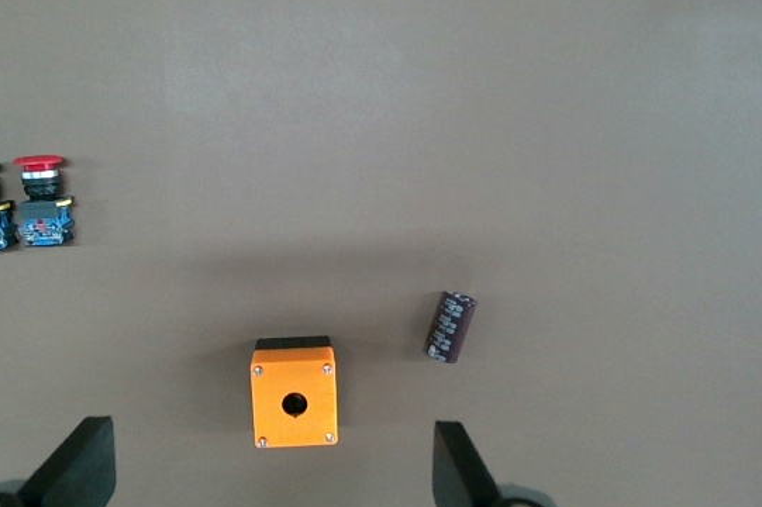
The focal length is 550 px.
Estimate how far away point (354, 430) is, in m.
0.542
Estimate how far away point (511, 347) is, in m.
0.532
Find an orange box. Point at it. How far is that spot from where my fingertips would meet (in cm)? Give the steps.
Where the fingertips would meet: at (278, 434), depth ≈ 16.4 cm
Orange box: at (293, 368), depth ≈ 46.4 cm
Forward = object depth - fingertip depth = 46.4 - 16.4 = 30.0 cm
Right of the fingertips ≈ -0.7 cm
Down from the fingertips ≈ 5.3 cm
Distance = √(forward² + right² + down²) = √(30.0² + (-0.7)² + 5.3²) = 30.5 cm
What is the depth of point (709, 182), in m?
0.510
